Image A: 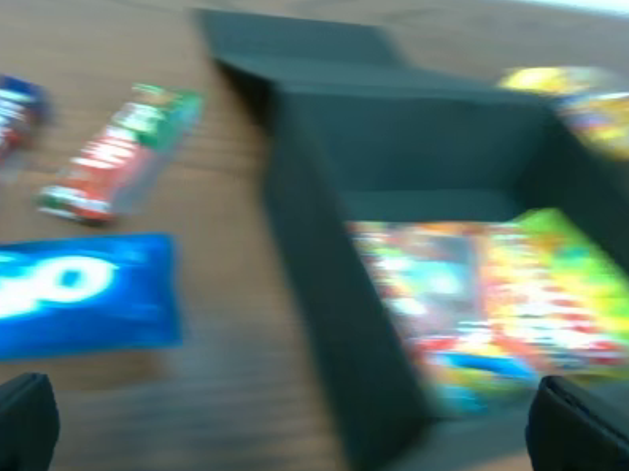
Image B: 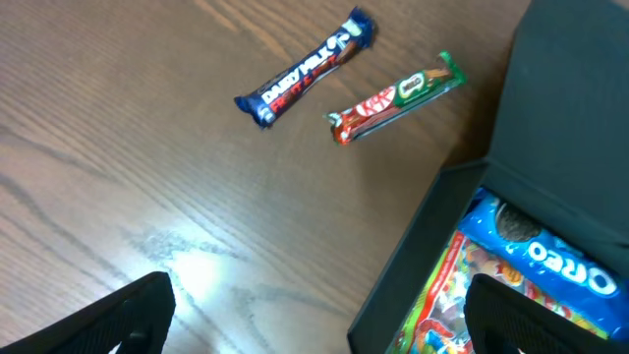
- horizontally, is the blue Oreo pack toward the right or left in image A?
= left
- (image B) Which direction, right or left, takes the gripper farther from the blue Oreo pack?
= left
